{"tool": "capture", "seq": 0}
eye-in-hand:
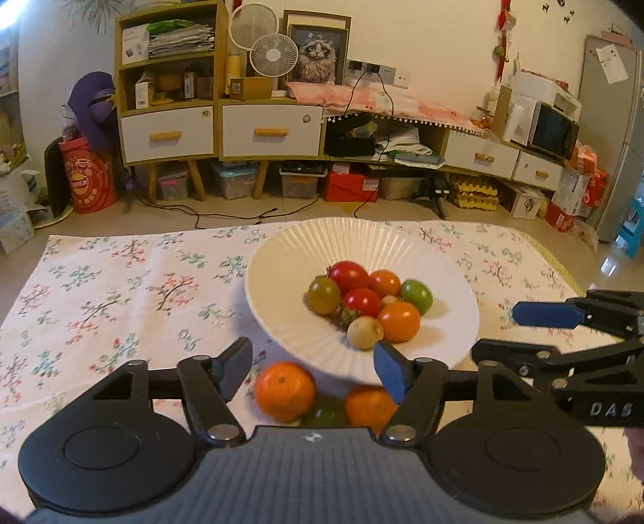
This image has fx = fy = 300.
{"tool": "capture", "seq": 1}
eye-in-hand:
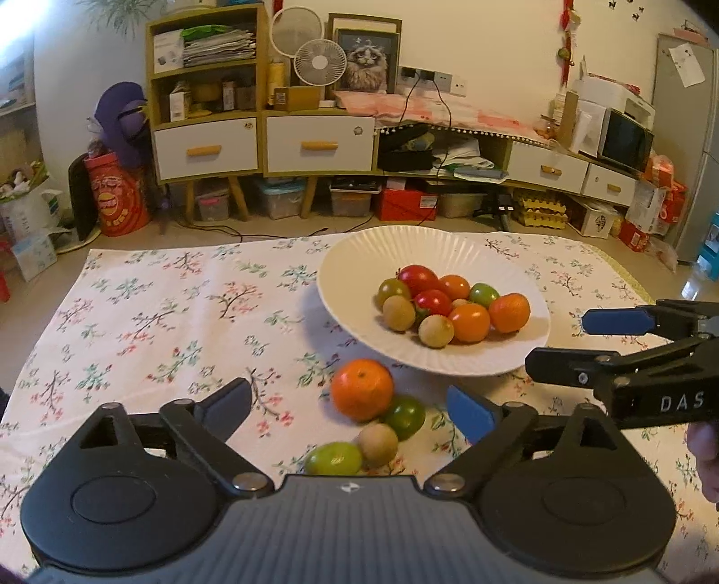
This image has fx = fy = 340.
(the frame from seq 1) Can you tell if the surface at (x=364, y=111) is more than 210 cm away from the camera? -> No
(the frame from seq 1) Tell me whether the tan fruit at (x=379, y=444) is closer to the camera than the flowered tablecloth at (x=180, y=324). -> Yes
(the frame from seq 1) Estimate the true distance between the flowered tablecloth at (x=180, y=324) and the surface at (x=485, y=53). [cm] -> Straight line: 155.6 cm.
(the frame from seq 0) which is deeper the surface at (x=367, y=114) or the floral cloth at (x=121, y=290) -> The surface at (x=367, y=114) is the more distant one.
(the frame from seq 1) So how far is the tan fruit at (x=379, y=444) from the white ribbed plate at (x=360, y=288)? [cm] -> Somewhere around 14.8 cm.
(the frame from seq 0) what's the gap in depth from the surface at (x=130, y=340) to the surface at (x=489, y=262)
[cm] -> About 14.5 cm.
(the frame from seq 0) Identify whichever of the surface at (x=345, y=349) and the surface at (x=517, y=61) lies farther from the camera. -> the surface at (x=517, y=61)
